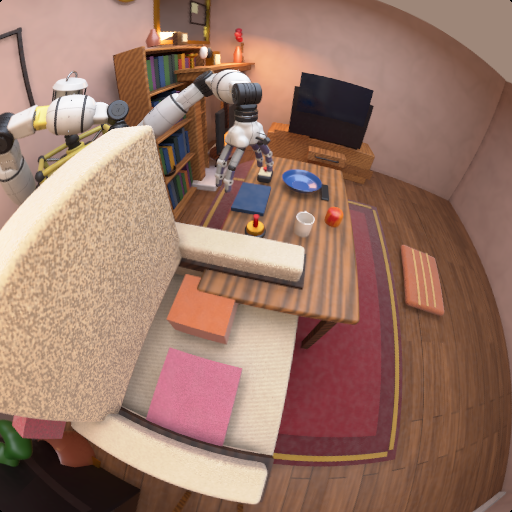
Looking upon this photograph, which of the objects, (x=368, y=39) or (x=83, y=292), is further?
(x=368, y=39)

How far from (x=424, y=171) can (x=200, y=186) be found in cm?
370.9

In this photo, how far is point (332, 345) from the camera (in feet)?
4.573

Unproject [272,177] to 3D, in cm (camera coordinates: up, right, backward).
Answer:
(52.7, 11.1, -139.2)

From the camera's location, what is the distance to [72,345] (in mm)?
339

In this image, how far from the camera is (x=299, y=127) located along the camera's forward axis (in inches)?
91.27

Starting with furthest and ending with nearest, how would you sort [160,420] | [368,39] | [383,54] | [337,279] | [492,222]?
1. [492,222]
2. [383,54]
3. [368,39]
4. [337,279]
5. [160,420]

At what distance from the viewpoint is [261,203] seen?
1.166m

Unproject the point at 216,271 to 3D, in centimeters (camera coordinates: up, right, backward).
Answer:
(-6.6, -16.8, -91.2)

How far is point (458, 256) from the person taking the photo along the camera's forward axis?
82.51 inches

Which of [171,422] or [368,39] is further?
[368,39]

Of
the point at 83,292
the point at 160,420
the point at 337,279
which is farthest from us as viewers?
the point at 337,279

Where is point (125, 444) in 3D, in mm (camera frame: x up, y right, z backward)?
(-565, -391, -389)

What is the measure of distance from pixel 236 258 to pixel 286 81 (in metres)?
2.997

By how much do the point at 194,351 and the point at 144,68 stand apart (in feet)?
5.579

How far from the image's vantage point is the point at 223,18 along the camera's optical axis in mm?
1682

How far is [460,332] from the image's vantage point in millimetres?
1438

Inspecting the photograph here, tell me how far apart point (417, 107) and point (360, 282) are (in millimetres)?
2908

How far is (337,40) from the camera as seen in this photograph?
171.4 centimetres

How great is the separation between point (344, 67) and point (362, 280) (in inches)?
111.78

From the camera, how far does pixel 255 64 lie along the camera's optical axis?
2.254 meters

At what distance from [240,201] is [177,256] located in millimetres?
485

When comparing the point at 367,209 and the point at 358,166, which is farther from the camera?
the point at 358,166
